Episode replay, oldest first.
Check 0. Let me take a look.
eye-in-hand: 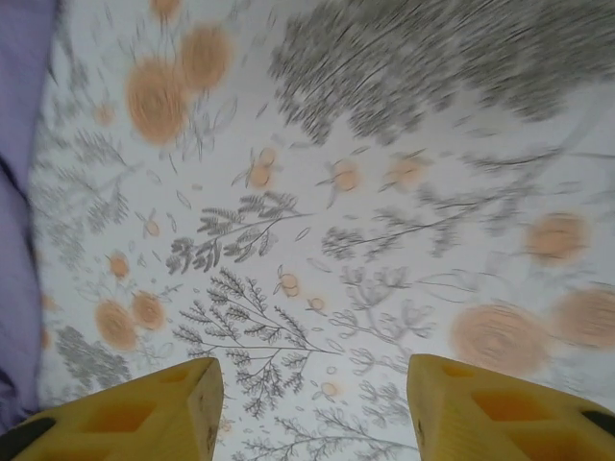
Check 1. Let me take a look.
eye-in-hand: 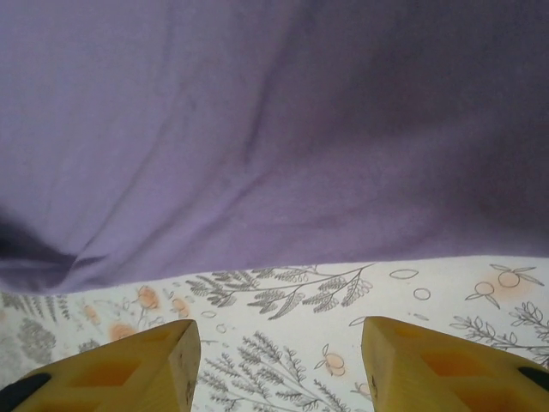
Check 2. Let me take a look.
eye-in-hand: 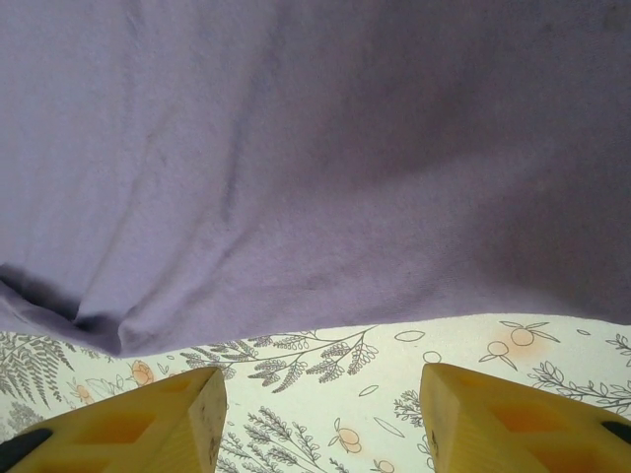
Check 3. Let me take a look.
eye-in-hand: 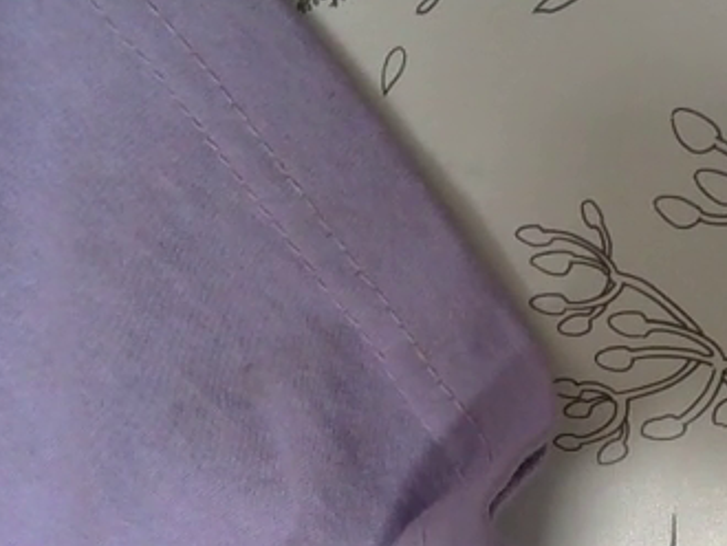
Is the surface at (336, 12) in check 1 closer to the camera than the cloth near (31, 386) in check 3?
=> yes
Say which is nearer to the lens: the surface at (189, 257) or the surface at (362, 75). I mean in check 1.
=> surface at (362, 75)
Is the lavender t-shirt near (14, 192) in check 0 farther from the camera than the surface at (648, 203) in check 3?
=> yes
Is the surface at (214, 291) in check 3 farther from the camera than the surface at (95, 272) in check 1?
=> no
